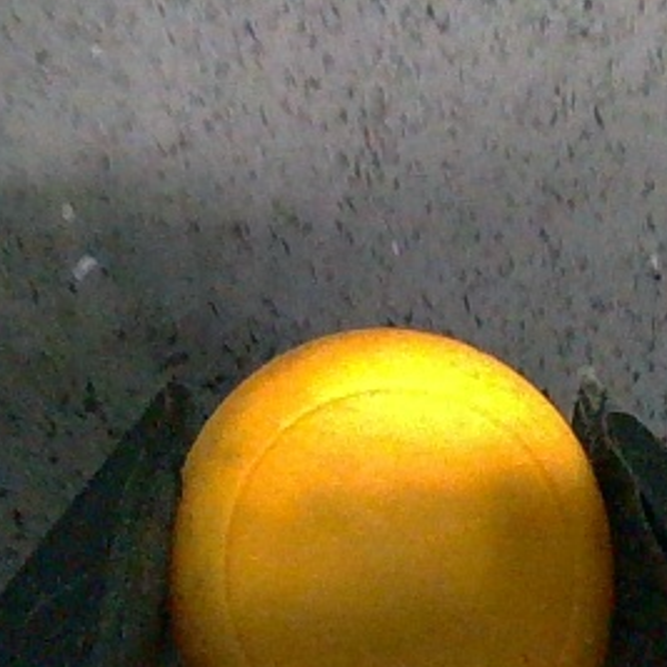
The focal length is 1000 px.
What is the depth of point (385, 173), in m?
0.192
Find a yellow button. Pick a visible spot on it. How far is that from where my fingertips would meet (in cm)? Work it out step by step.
Where the fingertips would meet: pixel (371, 419), depth ≈ 10.2 cm
Yellow button: pixel (393, 550), depth ≈ 8.0 cm
Forward = object depth - fingertip depth = 8.0 - 10.2 = -2.2 cm
Right of the fingertips ≈ 0.0 cm
Down from the fingertips ≈ 0.6 cm
Distance = √(forward² + right² + down²) = √((-2.2)² + 0.0² + 0.6²) = 2.3 cm
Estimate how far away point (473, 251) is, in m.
0.186
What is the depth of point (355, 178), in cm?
19.1
